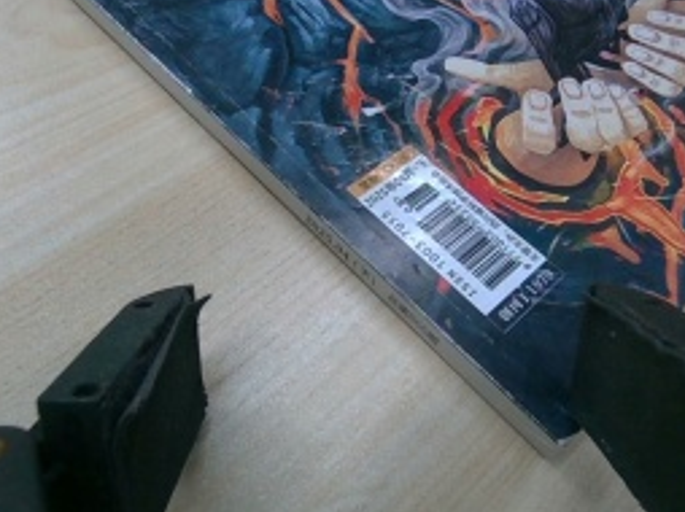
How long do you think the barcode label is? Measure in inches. Approx. 1.5 inches
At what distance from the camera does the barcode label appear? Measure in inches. Approx. 4.8 inches
